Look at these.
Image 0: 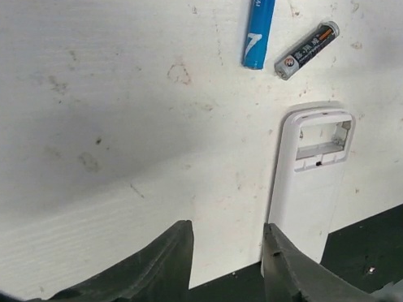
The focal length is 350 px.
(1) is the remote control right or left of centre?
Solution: Right.
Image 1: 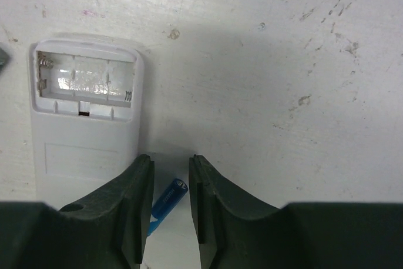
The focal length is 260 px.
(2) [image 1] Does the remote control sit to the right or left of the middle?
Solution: Left.
